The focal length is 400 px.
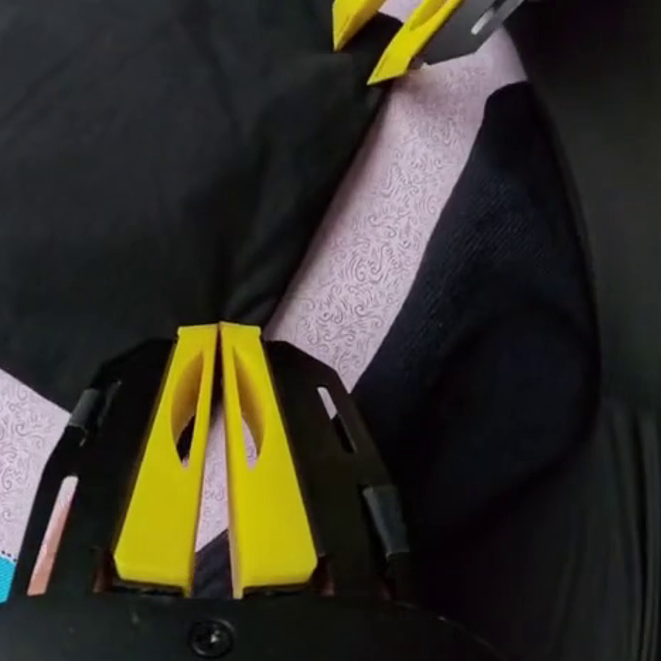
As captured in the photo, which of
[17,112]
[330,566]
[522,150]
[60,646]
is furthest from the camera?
[522,150]

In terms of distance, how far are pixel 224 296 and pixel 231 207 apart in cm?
4.7

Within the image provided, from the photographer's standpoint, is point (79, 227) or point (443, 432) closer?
point (79, 227)

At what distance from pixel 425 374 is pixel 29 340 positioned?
20.0cm

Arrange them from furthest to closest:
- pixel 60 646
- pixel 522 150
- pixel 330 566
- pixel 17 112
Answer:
pixel 522 150 > pixel 17 112 > pixel 330 566 > pixel 60 646

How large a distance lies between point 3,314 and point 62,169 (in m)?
0.08

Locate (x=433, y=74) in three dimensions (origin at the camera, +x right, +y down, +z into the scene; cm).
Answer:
(8.5, -17.7, 25.4)

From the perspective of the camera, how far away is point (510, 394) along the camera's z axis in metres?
0.23

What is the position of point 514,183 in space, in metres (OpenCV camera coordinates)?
(0.120, -0.089, 0.237)

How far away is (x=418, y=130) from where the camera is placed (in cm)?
24.3

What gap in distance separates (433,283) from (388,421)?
0.244ft

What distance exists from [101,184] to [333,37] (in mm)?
172

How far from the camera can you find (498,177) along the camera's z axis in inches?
9.26

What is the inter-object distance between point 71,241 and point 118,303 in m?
0.04

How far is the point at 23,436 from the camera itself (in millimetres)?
155

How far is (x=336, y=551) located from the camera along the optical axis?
67 mm

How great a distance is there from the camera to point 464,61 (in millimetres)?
267

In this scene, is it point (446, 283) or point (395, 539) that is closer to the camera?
point (395, 539)

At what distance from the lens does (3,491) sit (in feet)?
0.49

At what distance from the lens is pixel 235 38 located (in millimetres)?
194

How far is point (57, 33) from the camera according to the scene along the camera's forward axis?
155 millimetres

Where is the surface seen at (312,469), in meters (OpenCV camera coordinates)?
(-0.003, 0.029, 0.081)

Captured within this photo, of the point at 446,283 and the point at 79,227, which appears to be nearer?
the point at 79,227
